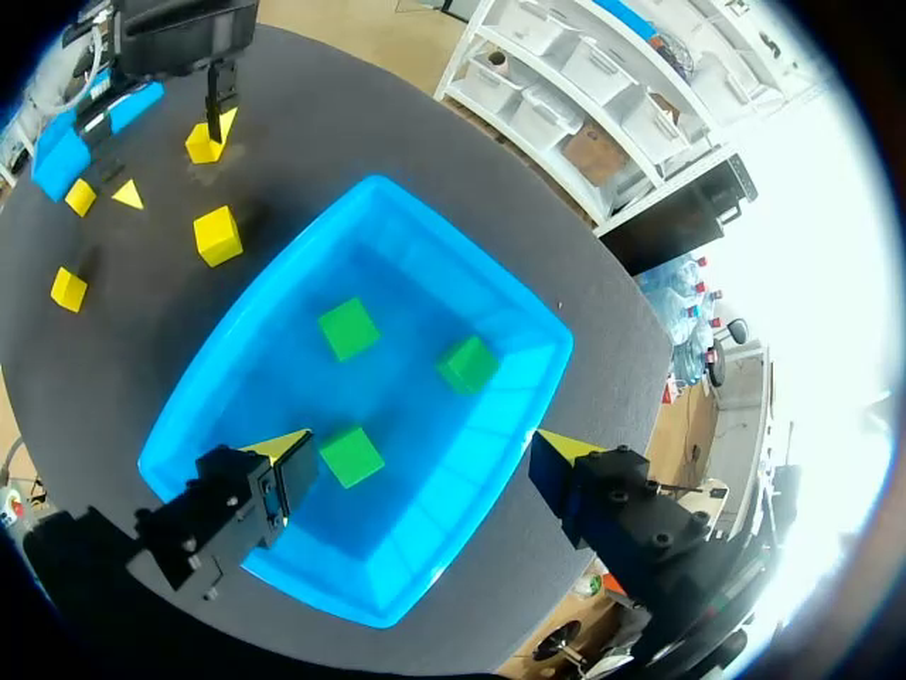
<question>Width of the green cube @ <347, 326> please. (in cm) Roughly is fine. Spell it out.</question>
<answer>Three centimetres.</answer>
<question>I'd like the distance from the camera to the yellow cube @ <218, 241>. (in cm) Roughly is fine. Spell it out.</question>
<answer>Sixteen centimetres.</answer>
